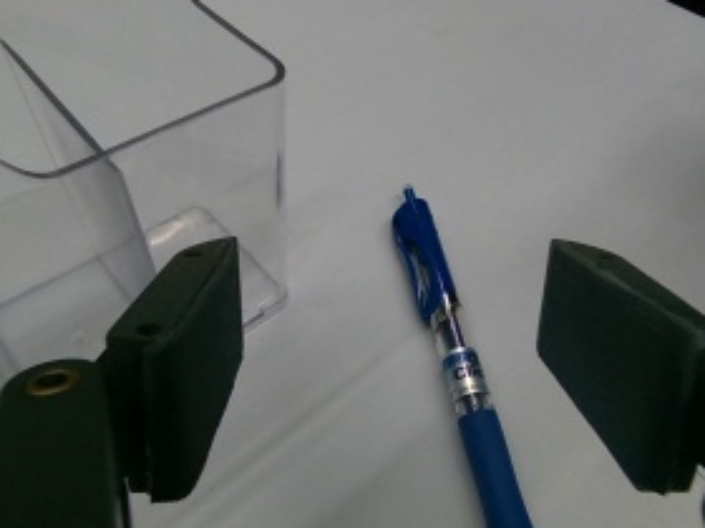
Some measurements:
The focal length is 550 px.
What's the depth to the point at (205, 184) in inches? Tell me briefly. Approximately 4.9 inches.
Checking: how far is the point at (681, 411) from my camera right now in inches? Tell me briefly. Roughly 2.8 inches.
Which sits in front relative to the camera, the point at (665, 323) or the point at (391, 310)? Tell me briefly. The point at (665, 323), I think.
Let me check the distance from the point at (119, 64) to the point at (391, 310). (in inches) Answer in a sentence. The distance is about 7.3 inches.
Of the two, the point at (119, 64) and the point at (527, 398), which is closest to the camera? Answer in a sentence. The closer one is the point at (527, 398).
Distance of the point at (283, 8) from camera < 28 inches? yep
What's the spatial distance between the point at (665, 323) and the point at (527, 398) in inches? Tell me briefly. Looks like 4.1 inches.
